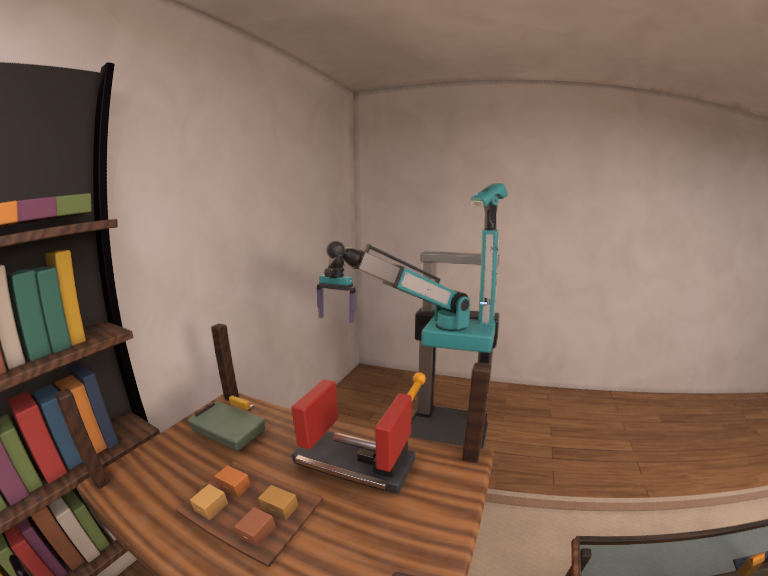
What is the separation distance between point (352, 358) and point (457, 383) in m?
1.04

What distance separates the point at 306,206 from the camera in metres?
2.47

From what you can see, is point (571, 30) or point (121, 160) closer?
point (121, 160)

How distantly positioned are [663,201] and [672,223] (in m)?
0.20

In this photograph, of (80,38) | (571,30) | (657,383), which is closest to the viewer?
(80,38)

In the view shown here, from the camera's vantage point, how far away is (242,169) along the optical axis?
5.959 feet

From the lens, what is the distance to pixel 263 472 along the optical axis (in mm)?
901

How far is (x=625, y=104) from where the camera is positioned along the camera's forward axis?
7.021 ft

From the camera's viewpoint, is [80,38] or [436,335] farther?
[436,335]

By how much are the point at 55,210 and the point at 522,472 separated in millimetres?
2572

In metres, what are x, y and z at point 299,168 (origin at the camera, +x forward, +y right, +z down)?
(2.338, -0.596, -0.843)

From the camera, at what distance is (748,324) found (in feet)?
6.60

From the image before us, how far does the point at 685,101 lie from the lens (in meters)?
1.90

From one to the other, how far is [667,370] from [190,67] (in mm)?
4165

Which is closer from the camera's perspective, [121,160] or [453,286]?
[121,160]

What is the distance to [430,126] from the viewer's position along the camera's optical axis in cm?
279.5

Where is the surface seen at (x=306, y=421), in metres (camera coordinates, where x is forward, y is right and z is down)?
(0.875, -0.206, 0.355)

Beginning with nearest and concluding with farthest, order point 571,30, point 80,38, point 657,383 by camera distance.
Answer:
point 80,38 → point 571,30 → point 657,383

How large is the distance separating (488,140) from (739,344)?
3108 millimetres

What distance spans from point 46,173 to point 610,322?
364.9cm

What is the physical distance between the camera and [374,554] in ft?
2.09

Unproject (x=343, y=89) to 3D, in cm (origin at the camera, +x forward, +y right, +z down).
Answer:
(278.1, -36.1, -176.9)

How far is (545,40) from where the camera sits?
5.471ft
